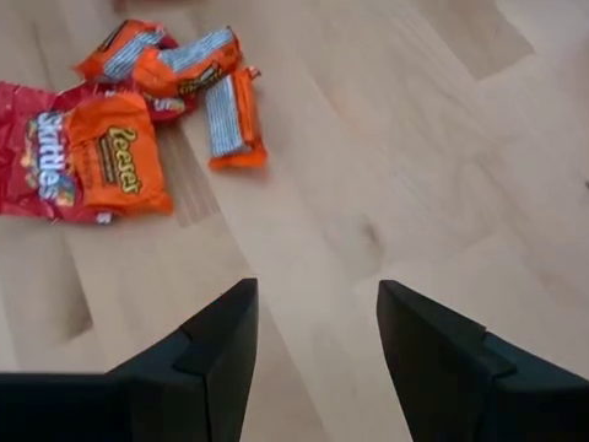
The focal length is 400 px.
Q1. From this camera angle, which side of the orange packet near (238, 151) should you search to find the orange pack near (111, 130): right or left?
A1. left

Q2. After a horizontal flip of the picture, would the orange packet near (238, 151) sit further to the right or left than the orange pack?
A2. left

